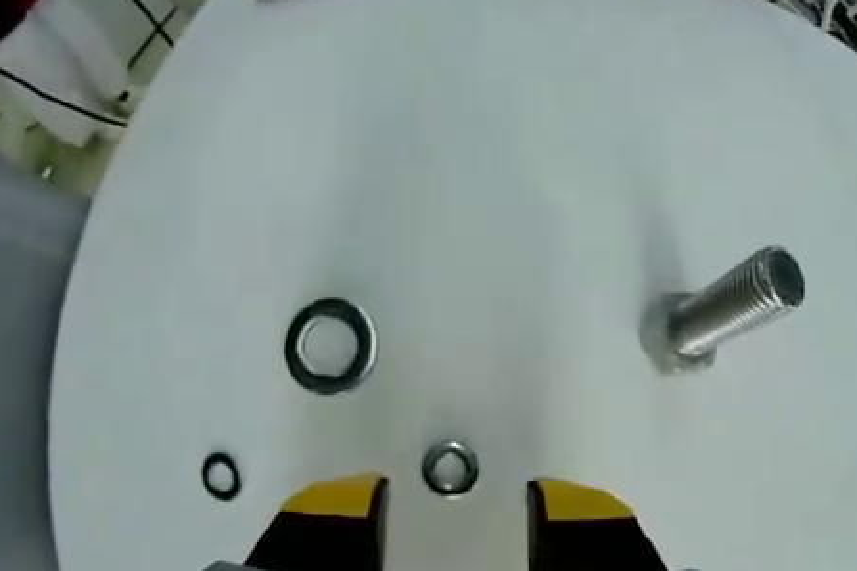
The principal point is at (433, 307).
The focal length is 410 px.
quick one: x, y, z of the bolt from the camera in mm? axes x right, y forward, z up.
81, 94, -1
